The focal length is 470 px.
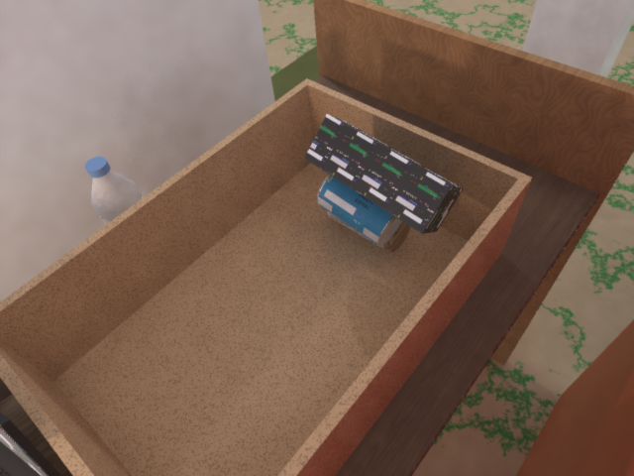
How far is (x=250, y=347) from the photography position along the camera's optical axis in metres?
0.679

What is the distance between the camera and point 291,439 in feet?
1.957

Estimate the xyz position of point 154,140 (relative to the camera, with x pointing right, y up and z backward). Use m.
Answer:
(-0.377, 0.226, -1.081)

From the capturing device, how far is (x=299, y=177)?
889mm

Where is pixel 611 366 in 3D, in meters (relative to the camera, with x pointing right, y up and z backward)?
(0.563, -0.245, -0.891)

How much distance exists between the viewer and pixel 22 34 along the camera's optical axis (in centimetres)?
77.3

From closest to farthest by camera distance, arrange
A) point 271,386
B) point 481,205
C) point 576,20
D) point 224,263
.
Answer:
1. point 271,386
2. point 481,205
3. point 224,263
4. point 576,20

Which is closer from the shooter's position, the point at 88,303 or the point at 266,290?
the point at 88,303

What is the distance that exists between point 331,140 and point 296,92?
182mm

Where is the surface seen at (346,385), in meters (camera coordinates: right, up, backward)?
(0.040, -0.200, -0.635)

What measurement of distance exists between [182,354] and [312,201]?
1.128ft

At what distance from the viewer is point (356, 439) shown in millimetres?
561

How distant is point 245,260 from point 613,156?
62.2 centimetres

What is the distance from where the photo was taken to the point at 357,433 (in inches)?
21.51

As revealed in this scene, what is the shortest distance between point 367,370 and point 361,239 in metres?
0.340

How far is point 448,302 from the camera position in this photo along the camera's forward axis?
590 mm

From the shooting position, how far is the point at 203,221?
0.751 m

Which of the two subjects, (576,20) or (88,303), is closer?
(88,303)

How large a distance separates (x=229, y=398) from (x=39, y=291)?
0.277 metres

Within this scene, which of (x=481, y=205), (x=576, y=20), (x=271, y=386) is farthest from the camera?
(x=576, y=20)

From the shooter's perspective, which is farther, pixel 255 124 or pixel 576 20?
pixel 576 20

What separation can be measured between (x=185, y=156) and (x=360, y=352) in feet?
2.449

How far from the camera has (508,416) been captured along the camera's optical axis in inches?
50.98
